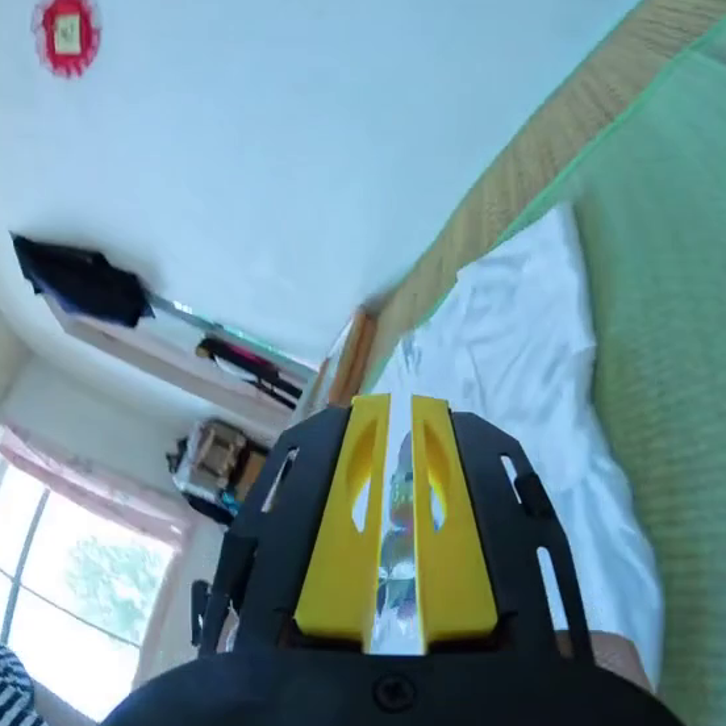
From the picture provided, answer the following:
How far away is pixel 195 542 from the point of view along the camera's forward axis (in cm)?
294.4

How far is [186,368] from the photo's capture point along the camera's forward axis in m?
2.296

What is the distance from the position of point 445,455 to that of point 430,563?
31 mm

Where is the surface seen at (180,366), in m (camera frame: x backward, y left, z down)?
(-2.291, 1.196, -0.002)

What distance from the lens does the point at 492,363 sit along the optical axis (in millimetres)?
369

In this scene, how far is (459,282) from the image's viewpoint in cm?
55.4

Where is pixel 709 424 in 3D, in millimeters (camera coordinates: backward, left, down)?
(-129, -169, 25)

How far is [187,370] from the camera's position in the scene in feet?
7.615

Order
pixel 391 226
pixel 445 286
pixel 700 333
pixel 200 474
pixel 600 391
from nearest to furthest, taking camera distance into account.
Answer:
pixel 700 333 → pixel 600 391 → pixel 445 286 → pixel 391 226 → pixel 200 474

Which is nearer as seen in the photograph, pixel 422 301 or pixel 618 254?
pixel 618 254

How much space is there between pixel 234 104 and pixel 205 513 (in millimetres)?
3077

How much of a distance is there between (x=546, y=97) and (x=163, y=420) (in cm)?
356.5

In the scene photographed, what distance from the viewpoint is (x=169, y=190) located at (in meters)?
0.976

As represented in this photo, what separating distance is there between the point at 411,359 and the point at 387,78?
0.547m

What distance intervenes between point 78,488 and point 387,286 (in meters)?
3.435

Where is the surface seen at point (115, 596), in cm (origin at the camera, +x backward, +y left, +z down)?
(-261.2, 241.5, 208.1)

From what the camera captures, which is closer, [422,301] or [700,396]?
[700,396]

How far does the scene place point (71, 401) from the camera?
2980mm

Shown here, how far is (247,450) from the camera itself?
2.726 meters

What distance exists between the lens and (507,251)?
434mm

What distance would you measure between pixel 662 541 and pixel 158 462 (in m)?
3.685

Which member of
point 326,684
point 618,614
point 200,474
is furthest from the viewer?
point 200,474

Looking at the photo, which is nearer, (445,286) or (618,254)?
(618,254)
